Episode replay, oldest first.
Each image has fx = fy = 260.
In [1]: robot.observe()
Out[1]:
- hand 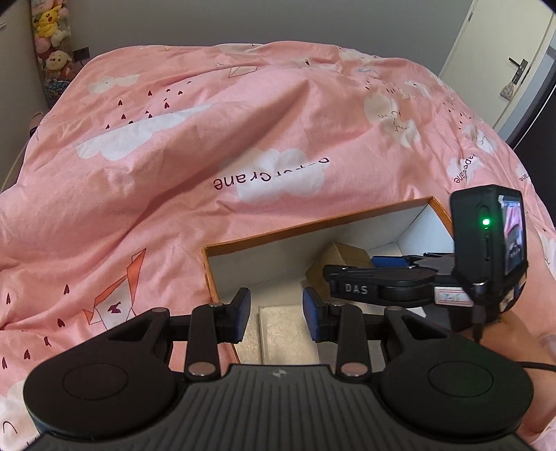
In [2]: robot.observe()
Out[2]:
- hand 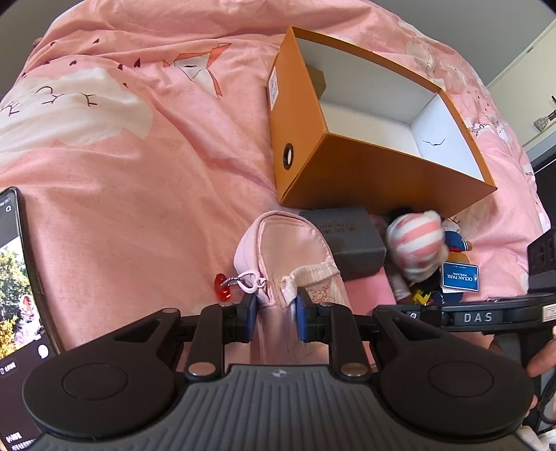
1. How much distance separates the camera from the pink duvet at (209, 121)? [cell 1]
326 millimetres
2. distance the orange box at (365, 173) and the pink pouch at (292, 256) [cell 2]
123 millimetres
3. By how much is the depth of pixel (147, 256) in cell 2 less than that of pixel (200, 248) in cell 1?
174 millimetres
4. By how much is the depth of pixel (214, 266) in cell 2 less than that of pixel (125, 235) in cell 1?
82 millimetres
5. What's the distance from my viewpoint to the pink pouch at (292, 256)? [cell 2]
166 millimetres
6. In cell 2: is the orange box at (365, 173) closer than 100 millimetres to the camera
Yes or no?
no
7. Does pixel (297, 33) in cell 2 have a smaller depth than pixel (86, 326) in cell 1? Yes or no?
no
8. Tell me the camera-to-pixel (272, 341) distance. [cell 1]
252 millimetres
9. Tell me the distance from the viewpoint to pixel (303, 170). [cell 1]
364 millimetres
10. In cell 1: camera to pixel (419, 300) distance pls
149 millimetres
